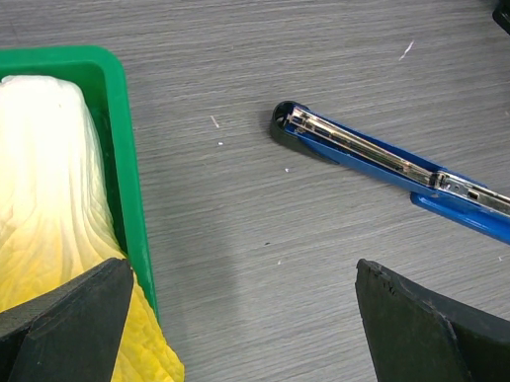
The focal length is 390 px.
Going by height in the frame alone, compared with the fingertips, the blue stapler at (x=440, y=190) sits higher.
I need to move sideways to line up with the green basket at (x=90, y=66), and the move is 8.9 cm left.
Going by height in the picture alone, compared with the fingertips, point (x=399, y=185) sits higher.
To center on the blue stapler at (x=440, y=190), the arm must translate right.
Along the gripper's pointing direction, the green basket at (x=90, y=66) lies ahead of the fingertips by 13.3 cm.
